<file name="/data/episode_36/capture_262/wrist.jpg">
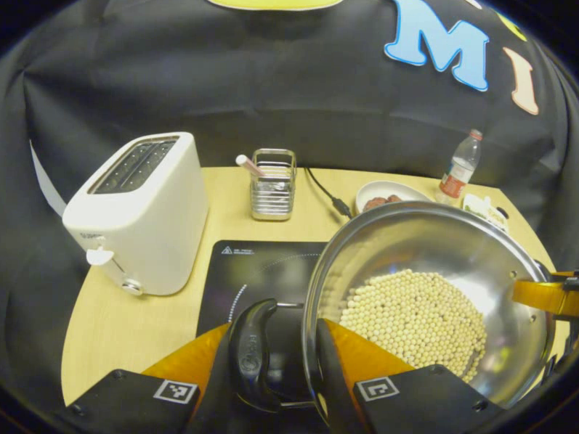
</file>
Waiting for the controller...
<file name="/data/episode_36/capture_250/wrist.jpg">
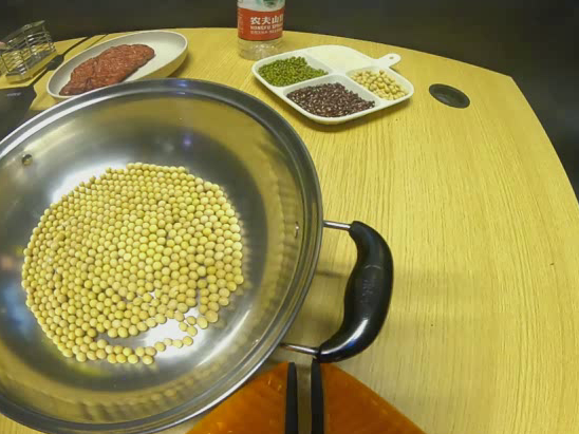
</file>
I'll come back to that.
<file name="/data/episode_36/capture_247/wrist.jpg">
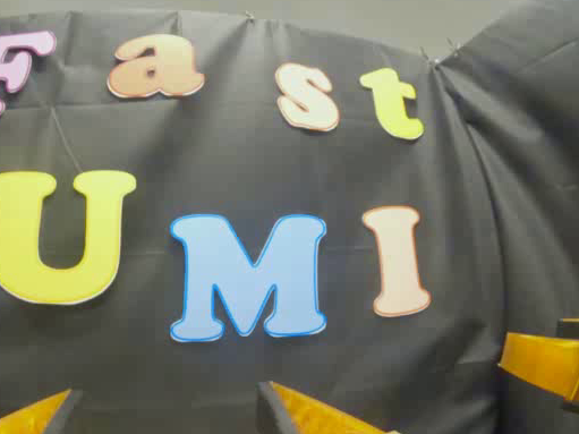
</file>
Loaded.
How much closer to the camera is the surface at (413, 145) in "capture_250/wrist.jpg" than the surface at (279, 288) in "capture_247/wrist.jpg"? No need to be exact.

0.54 m

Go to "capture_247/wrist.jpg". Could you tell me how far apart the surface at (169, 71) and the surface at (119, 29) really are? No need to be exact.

0.24 m

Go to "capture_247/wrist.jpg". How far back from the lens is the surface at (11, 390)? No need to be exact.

0.55 m

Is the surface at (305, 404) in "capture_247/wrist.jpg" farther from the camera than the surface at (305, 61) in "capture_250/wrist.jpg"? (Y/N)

N

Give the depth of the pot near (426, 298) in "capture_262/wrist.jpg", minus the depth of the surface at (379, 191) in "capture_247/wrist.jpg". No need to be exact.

-0.80 m

